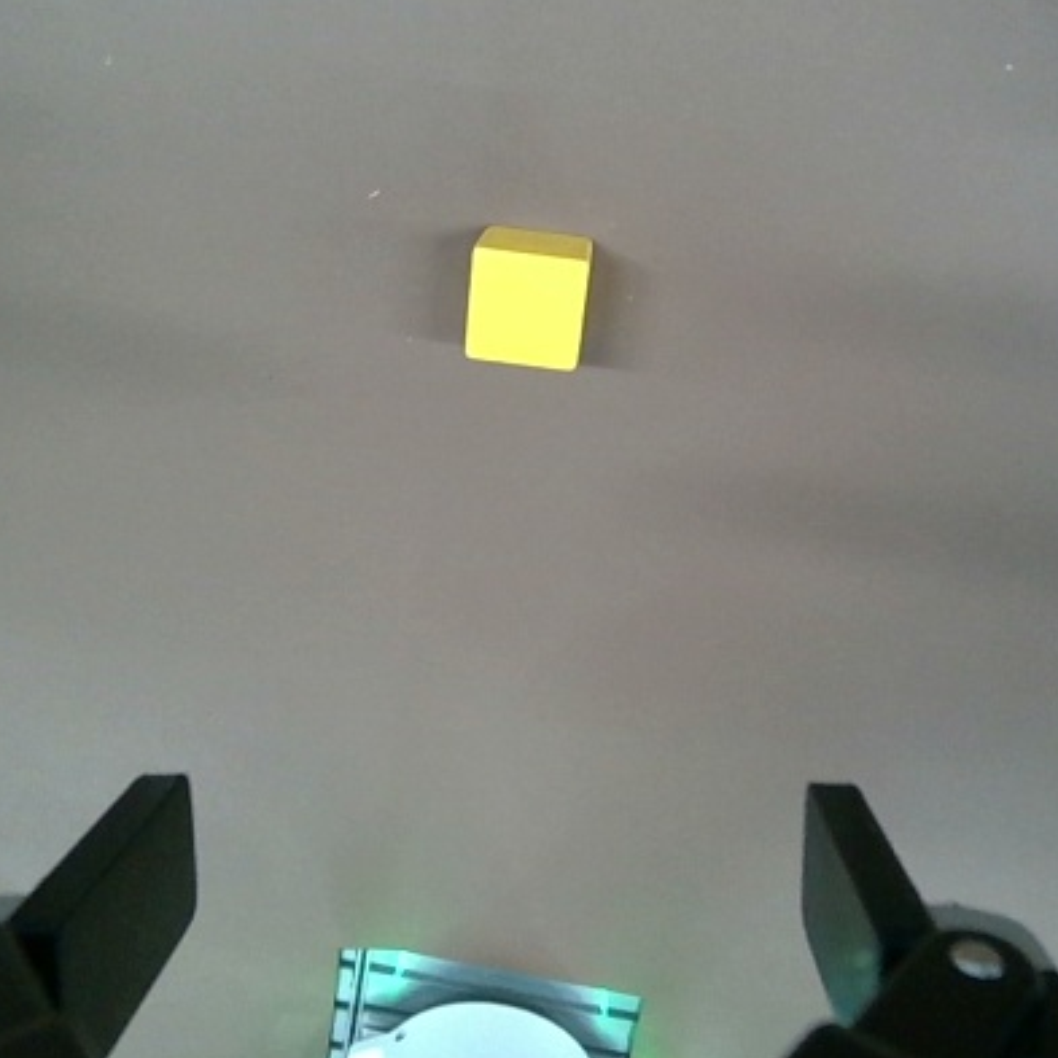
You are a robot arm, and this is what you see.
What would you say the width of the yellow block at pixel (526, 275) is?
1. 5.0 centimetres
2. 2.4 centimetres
1
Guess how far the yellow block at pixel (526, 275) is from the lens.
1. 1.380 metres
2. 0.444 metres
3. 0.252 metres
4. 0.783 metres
2
